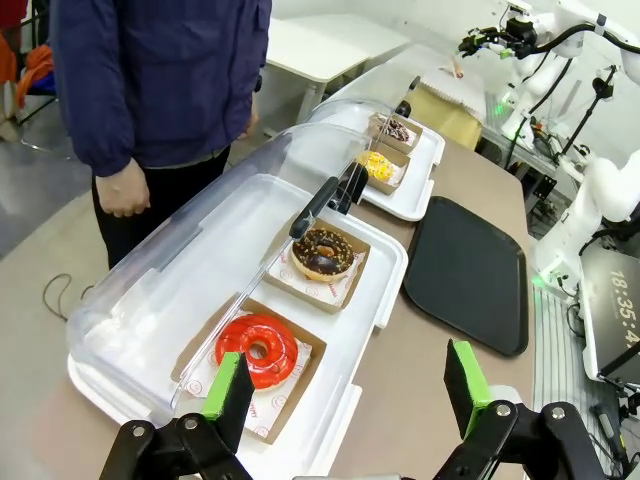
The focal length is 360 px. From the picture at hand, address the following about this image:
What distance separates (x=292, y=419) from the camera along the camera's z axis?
375mm

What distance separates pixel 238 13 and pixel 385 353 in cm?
58.1

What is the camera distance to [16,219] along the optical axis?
51.43 inches

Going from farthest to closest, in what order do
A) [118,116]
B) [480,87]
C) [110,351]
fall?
[480,87]
[118,116]
[110,351]

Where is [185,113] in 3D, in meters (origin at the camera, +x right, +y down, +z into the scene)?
(-0.227, -0.223, 0.557)

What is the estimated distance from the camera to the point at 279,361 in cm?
38.6

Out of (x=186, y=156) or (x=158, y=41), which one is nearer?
(x=158, y=41)

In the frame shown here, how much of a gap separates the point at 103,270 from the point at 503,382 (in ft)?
4.755

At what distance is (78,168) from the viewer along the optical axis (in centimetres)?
164.3

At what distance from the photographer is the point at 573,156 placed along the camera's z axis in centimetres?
197.3

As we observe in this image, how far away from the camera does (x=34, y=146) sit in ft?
5.380

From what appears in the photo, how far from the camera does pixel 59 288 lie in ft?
3.906

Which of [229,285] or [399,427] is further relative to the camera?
[229,285]

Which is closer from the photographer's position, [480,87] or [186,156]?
[186,156]

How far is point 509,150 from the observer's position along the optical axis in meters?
1.659

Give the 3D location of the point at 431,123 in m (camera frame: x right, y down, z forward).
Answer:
(0.506, -0.553, 1.530)

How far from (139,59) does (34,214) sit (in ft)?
4.722

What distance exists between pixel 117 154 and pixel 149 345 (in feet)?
1.011

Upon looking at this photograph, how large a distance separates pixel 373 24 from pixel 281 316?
2.401 m

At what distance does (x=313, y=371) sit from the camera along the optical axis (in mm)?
404

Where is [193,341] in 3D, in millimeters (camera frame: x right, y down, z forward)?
(-142, 108, 382)

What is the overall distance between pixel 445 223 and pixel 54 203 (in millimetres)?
1734

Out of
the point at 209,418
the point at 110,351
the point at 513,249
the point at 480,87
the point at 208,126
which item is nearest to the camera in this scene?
the point at 209,418
